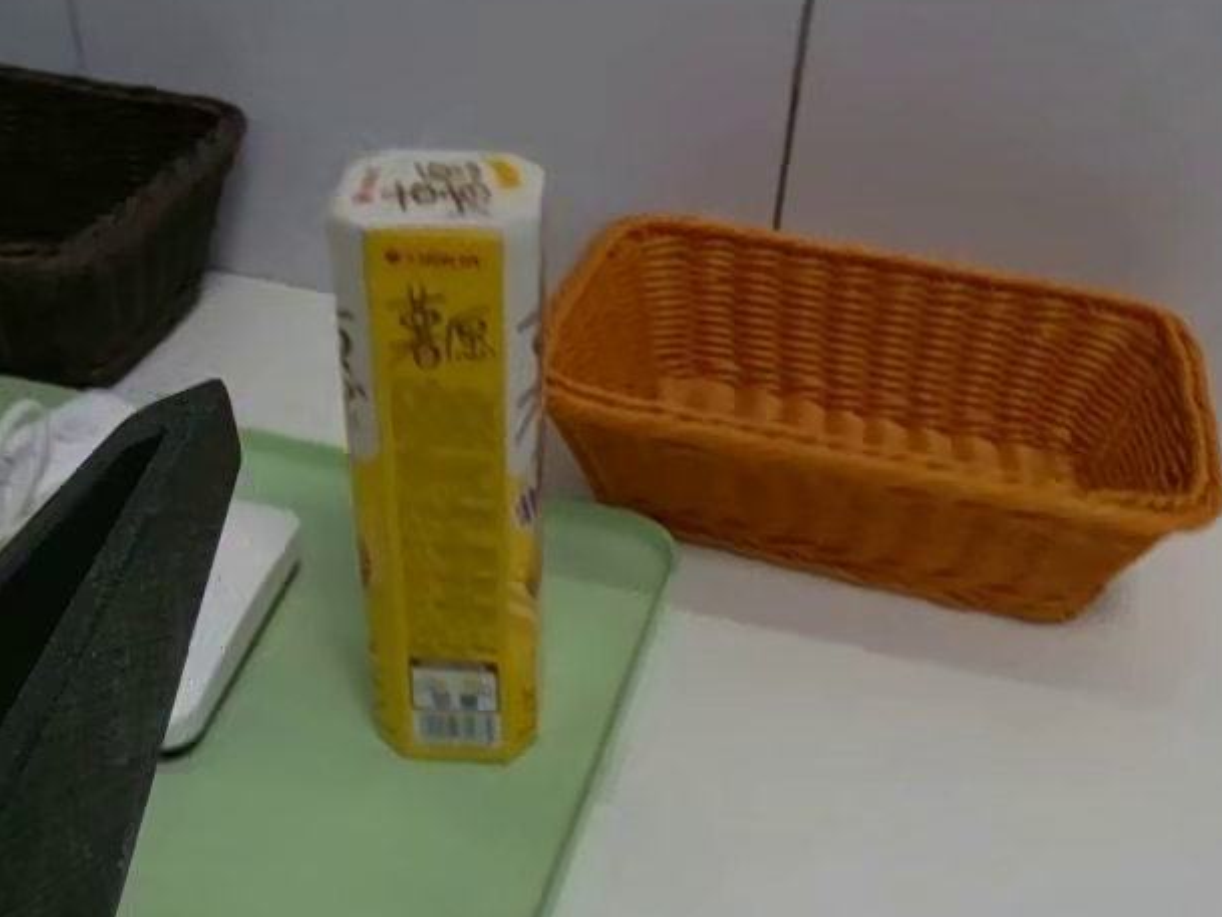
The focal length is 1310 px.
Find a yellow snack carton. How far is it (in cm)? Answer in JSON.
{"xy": [432, 211], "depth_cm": 35.6}
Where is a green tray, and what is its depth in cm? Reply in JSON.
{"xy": [342, 877], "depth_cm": 43.6}
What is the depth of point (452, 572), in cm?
42.0
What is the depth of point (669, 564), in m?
0.57
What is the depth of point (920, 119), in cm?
63.0
